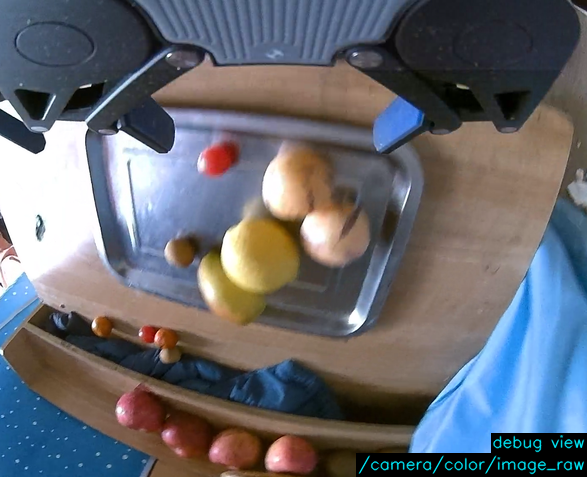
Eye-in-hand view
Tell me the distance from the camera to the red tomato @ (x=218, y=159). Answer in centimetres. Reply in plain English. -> The depth of the red tomato @ (x=218, y=159) is 22.6cm.
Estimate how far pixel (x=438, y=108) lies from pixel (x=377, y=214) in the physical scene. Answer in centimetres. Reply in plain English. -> The real-world distance between pixel (x=377, y=214) and pixel (x=438, y=108) is approximately 17.2cm.
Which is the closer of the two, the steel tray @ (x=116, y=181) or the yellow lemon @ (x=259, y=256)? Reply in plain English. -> Looking at the steel tray @ (x=116, y=181) and the yellow lemon @ (x=259, y=256), what sits nearer the lens is the yellow lemon.
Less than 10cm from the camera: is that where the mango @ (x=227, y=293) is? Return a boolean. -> false
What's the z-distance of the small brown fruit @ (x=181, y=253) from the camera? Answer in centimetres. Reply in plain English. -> The estimated depth of the small brown fruit @ (x=181, y=253) from the camera is 28.0cm.
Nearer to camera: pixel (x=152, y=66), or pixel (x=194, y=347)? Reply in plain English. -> Between pixel (x=152, y=66) and pixel (x=194, y=347), the one that comes first in depth is pixel (x=152, y=66).
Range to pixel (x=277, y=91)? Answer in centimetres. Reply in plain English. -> Pixel (x=277, y=91) appears at a camera distance of 20.9cm.
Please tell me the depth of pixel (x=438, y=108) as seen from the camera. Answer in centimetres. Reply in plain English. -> The z-distance from the camera to pixel (x=438, y=108) is 7.7cm.
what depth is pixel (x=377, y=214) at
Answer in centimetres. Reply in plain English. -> The camera depth at pixel (x=377, y=214) is 24.6cm.
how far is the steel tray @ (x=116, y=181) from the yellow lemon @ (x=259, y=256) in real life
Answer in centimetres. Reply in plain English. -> The steel tray @ (x=116, y=181) lies at a distance from the yellow lemon @ (x=259, y=256) of about 17.2cm.
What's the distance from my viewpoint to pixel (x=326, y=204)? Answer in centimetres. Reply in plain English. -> In this image, the depth of pixel (x=326, y=204) is roughly 21.6cm.
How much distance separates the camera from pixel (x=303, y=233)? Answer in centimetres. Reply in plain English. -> Along the camera's viewing axis, pixel (x=303, y=233) is 23.1cm out.
